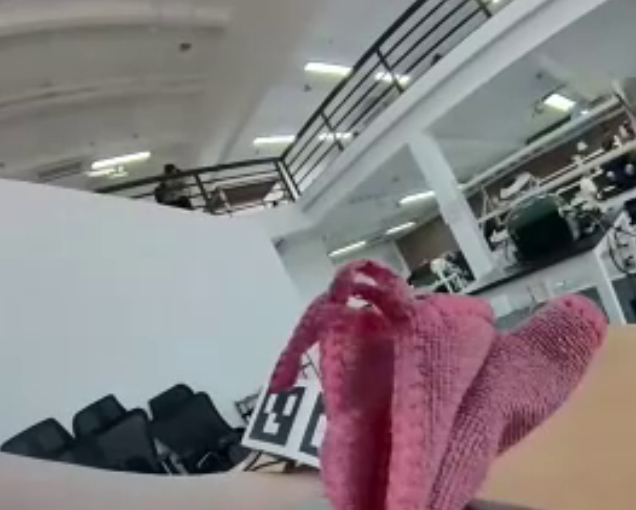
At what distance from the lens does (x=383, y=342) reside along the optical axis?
0.302ft

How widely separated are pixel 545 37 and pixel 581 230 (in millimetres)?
2371

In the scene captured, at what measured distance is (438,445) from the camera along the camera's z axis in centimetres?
7.6

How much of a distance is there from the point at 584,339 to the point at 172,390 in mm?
2636

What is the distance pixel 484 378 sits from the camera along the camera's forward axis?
0.087 m

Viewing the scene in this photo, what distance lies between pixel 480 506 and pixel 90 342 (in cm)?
268.7

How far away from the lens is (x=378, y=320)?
0.310 feet

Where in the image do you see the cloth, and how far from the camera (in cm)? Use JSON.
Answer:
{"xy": [400, 474], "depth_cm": 7.4}

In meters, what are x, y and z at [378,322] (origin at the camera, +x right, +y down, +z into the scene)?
(0.016, 0.018, 0.094)

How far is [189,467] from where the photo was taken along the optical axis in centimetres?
194.1

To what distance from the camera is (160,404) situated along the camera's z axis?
2.256 m

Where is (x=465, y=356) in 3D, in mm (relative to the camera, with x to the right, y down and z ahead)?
(38, 26, 86)

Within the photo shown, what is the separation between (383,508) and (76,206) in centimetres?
306.8

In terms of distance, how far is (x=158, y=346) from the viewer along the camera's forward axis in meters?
2.488

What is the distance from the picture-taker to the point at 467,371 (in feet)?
0.279
